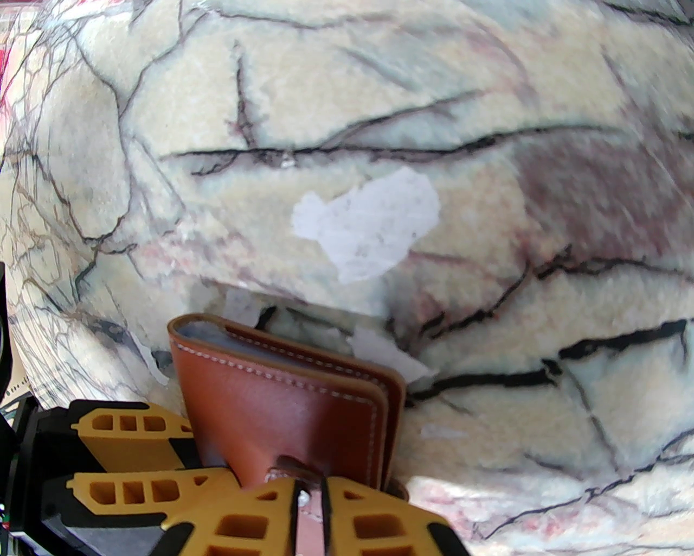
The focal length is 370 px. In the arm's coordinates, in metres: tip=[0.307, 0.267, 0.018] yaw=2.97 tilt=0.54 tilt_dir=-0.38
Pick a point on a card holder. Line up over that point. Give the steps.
Card holder: pixel (266, 398)
Going straight down, the gripper lands at: (321, 461)
Gap right in the picture ≈ -0.016 m
Gap up in the picture ≈ 0.017 m
Picture right, in the arm's axes = (cos(yaw), sin(yaw)) = (cos(2.97), sin(2.97)) = (-0.985, 0.171)
Picture up, in the arm's axes = (-sin(yaw), cos(yaw)) = (-0.171, -0.985)
Move = gap right × picture right + gap up × picture up = -0.016 × (-0.985, 0.171) + 0.017 × (-0.171, -0.985) = (0.013, -0.019) m
Target = tip + move = (0.307, 0.267) + (0.013, -0.019) = (0.320, 0.248) m
Distance to move = √(0.013² + (-0.019)²) = 0.023 m
Lined up already (within 0.02 m)? 0.023 ≥ 0.02, so no
